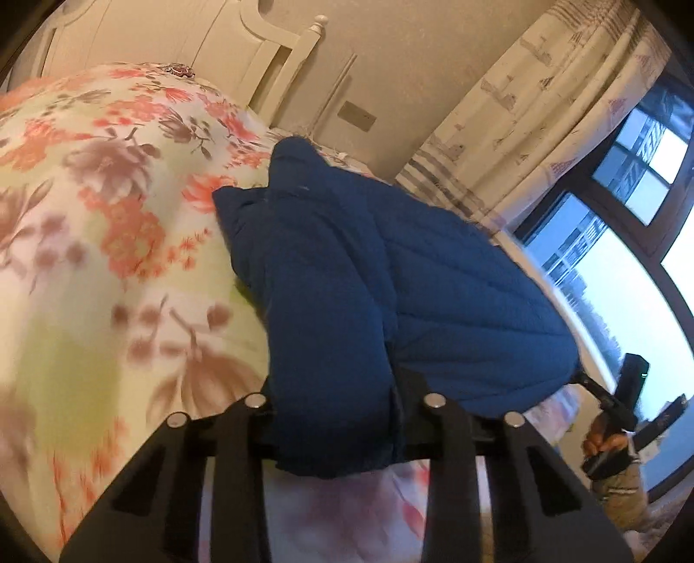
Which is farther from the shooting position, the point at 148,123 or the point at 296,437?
the point at 148,123

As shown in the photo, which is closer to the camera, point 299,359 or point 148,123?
point 299,359

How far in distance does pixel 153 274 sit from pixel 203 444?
4.22 inches

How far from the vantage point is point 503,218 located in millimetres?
733

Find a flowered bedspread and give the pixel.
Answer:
(109, 225)

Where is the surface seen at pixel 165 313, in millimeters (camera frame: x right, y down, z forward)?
(-95, 15, 117)

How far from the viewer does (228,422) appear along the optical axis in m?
0.067

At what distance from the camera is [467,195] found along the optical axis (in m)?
0.895

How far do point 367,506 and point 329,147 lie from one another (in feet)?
4.310

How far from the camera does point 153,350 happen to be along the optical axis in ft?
0.331

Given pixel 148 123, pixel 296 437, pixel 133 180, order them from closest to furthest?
1. pixel 296 437
2. pixel 133 180
3. pixel 148 123

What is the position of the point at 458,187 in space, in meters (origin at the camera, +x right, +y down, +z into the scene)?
(0.446, -0.387, 0.947)

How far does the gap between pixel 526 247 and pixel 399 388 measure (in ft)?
4.381

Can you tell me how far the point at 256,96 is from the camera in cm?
88.1

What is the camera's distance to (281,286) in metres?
0.110

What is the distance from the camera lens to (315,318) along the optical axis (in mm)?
100

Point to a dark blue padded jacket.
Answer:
(391, 277)

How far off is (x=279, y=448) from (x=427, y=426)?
4.6 centimetres

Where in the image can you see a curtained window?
(616, 243)

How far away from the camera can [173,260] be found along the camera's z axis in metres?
0.141
